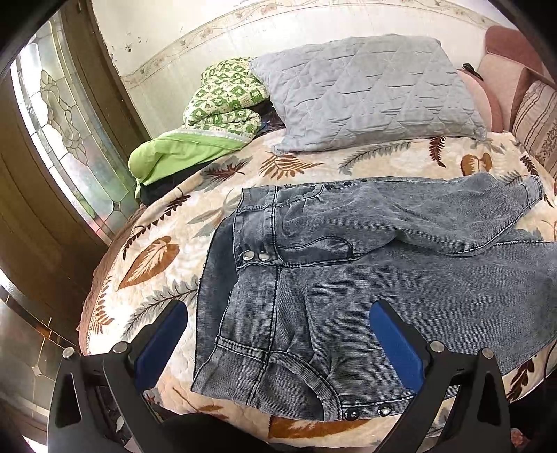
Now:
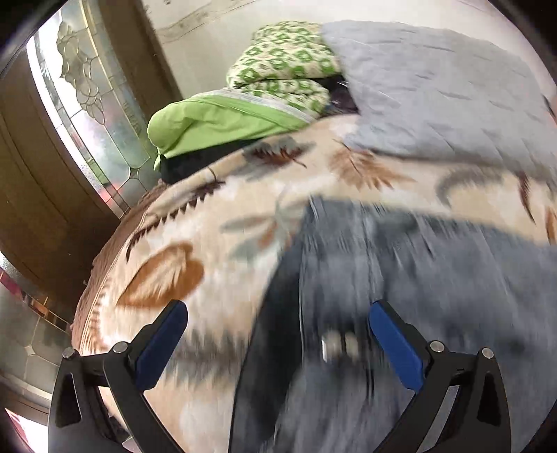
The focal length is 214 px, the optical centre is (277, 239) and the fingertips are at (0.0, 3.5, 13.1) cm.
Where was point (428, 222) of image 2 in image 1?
[324, 185]
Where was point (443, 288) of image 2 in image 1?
[326, 216]
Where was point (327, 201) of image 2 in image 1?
[252, 189]
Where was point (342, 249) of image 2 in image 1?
[257, 209]
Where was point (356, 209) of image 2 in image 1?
[271, 189]
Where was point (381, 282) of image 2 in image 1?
[279, 219]
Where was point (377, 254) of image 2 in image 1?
[279, 207]
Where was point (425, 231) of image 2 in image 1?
[320, 190]
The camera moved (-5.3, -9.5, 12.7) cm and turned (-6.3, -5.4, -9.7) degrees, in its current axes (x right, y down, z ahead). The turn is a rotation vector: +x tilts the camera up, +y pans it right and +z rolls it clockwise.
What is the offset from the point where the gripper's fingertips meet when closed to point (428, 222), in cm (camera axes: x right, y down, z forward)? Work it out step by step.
In image 1: (324, 185)
Lens distortion: too large to triangulate
Depth ≈ 22.1 cm
Right of the camera ≈ 19.0 cm
Down from the camera ≈ -2.2 cm
From the fingertips = (right, down, depth) − fingertips = (19.0, -2.2, 22.1) − (0.0, 3.5, 13.1) = (19.0, -5.7, 9.0) cm
Between the fingers? no
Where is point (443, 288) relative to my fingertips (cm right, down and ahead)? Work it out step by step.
In image 1: (326, 216)
Lens distortion: too large to triangulate
Depth ≈ 15.2 cm
Right of the camera ≈ 15.5 cm
Down from the camera ≈ 4.5 cm
From the fingertips = (right, down, depth) − fingertips = (15.5, 4.5, 15.2) − (0.0, 3.5, 13.1) = (15.5, 1.0, 2.1) cm
Between the fingers? no
